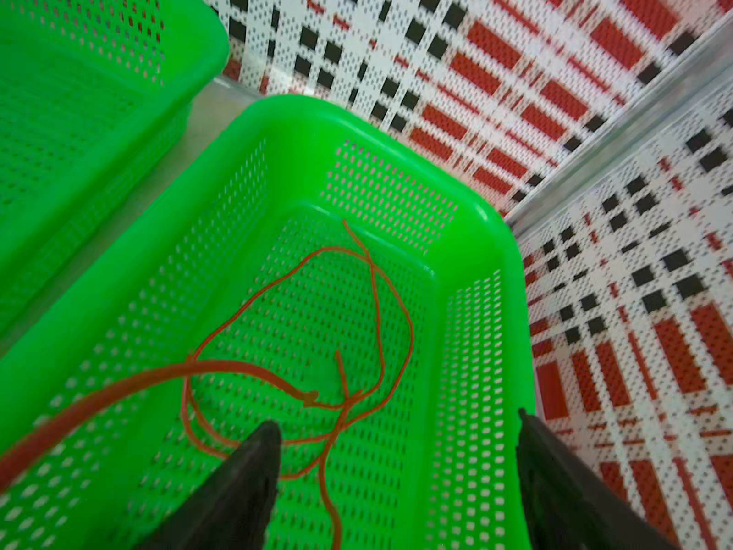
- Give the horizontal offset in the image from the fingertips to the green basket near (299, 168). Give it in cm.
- 9.6 cm to the left, approximately.
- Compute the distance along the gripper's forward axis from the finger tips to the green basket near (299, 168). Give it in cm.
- Approximately 24.4 cm.
